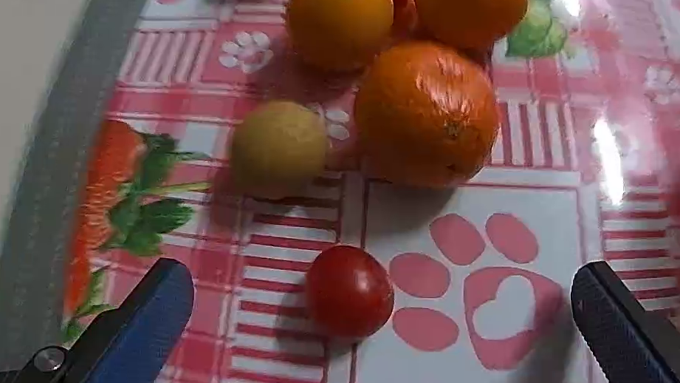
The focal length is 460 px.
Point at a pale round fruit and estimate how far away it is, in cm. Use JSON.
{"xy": [278, 144], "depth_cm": 11.4}
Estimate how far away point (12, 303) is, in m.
0.081
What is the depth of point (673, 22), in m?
0.170
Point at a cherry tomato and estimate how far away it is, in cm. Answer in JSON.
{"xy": [348, 288], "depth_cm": 9.8}
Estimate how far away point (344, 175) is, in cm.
13.3
